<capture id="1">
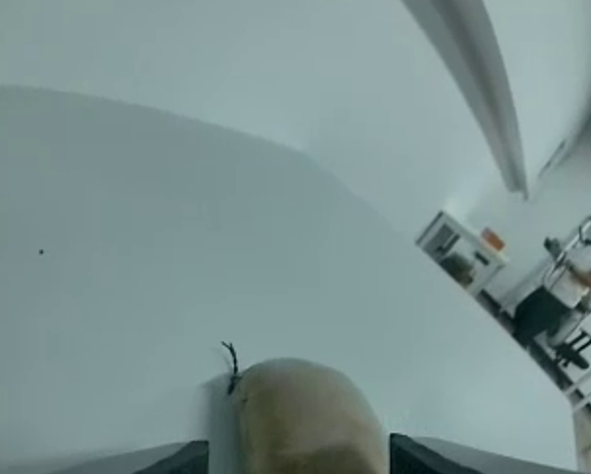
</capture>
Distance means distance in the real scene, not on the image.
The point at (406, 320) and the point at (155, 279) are 317mm apart.
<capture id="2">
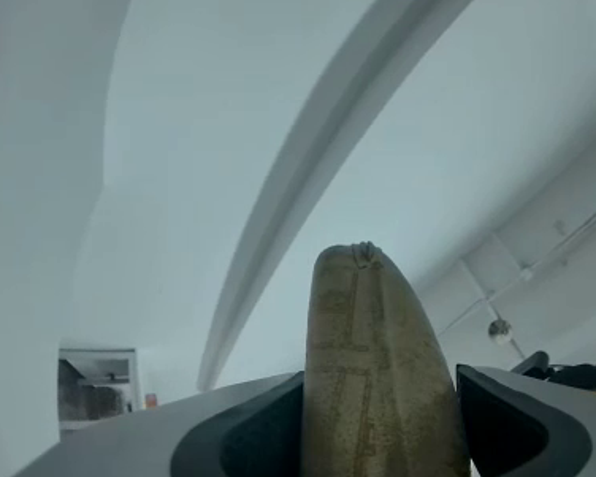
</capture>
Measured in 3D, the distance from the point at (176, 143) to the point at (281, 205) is 486mm.
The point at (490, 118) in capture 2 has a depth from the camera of 711mm.
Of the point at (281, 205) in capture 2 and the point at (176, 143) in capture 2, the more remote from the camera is the point at (281, 205) in capture 2.
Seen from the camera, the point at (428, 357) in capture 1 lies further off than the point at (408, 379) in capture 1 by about 51mm.
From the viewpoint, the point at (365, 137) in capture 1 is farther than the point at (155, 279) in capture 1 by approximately 908mm.
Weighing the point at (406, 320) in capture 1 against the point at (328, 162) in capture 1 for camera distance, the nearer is the point at (406, 320) in capture 1.
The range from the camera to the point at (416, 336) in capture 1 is 355mm.
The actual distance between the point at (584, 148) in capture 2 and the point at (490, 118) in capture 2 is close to 1317mm.
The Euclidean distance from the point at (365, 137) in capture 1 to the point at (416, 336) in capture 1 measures 948mm.
